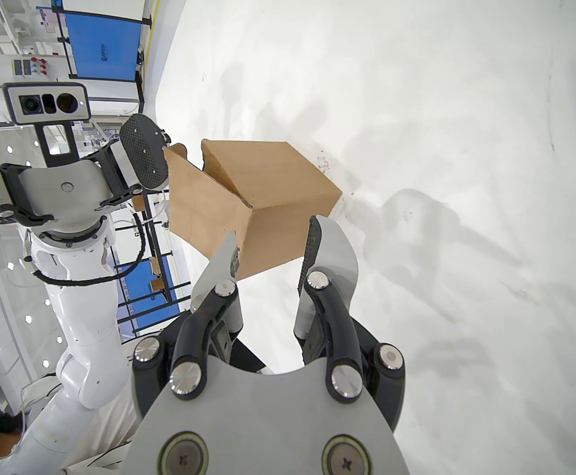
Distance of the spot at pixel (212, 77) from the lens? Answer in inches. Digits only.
11.5
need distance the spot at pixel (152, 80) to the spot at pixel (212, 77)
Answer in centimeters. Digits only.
332.3
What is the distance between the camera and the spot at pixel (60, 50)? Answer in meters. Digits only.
2.658
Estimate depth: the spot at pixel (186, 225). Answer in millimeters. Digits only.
166
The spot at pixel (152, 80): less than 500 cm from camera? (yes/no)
yes
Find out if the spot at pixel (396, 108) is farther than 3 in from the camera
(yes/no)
yes
